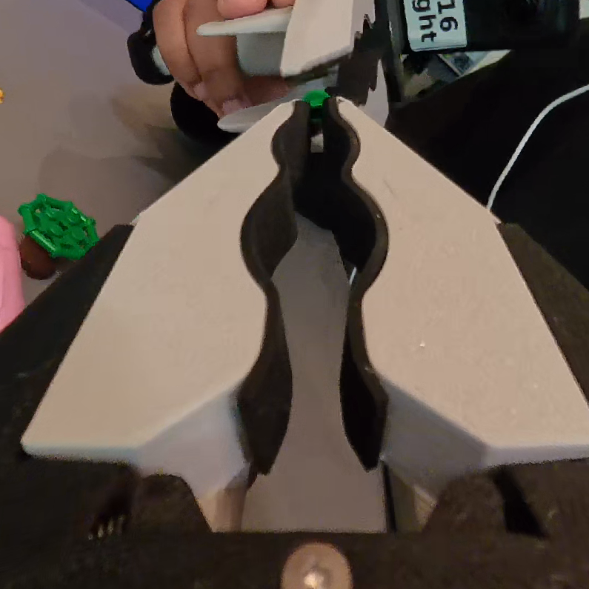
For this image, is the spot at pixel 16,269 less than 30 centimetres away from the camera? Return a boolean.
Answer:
True
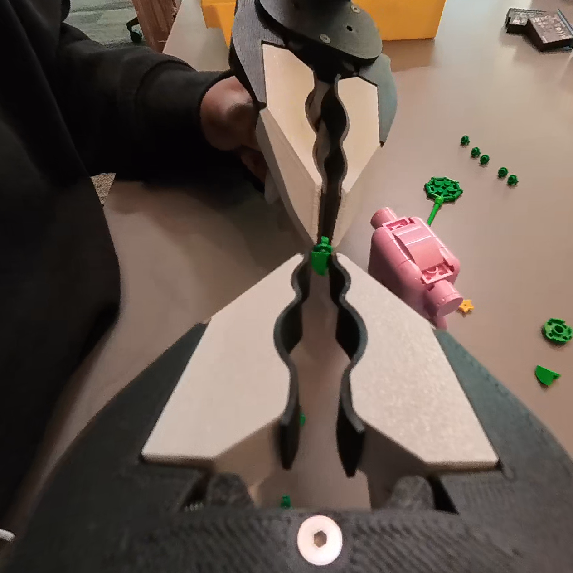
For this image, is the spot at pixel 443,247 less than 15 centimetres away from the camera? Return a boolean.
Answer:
False
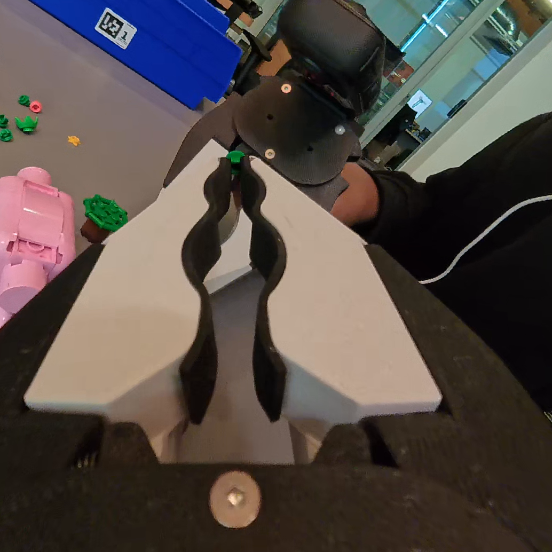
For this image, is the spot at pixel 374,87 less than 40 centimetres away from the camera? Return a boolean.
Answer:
True
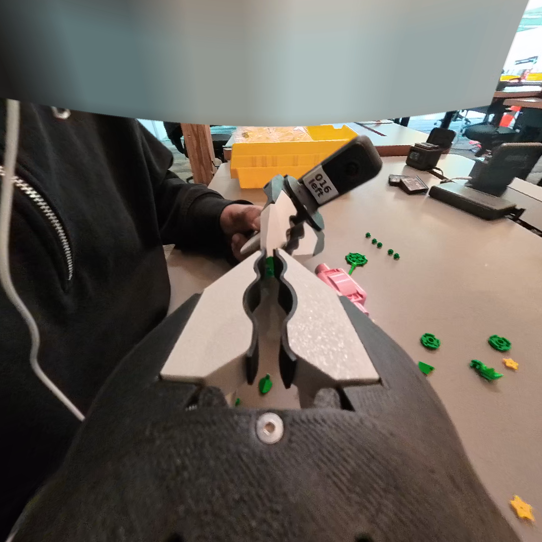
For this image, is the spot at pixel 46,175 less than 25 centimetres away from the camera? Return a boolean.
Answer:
True
